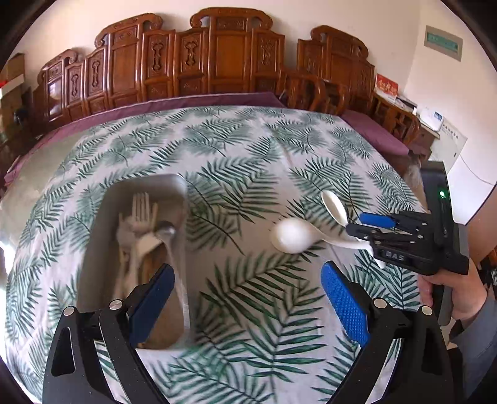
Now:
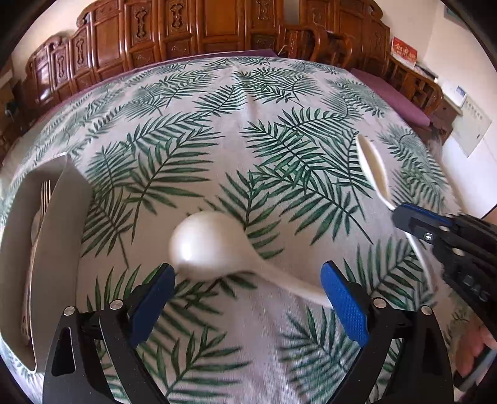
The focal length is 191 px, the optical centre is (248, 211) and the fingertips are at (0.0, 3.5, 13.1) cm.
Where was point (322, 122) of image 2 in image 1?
[331, 168]
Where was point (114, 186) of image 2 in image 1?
[210, 204]
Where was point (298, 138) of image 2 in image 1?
[320, 180]
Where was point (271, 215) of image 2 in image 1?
[316, 222]
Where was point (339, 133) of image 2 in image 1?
[342, 175]
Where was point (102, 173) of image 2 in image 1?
[192, 194]
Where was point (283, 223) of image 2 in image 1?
[323, 225]
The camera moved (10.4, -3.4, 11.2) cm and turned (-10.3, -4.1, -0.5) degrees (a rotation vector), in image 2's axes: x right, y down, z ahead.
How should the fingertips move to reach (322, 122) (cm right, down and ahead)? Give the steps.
In image 1: (331, 168)
Lens distortion: too large to triangulate
Estimated depth ≈ 22.7 cm
Right of the camera ≈ 10.1 cm
Down from the camera ≈ -12.1 cm
From the fingertips = (right, down, depth) − fingertips = (10.1, -12.1, 22.7) − (0.0, 3.5, 13.1) = (10.1, -15.6, 9.6) cm
Would the fingertips close on that exact spot? no
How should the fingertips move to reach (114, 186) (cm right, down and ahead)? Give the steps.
In image 1: (210, 204)
Lens distortion: too large to triangulate
Estimated depth ≈ 16.3 cm
Right of the camera ≈ -14.0 cm
Down from the camera ≈ -2.6 cm
From the fingertips = (right, down, depth) − fingertips = (-14.0, -2.6, 16.3) − (0.0, 3.5, 13.1) = (-14.0, -6.1, 3.2) cm
Would the fingertips close on that exact spot? no
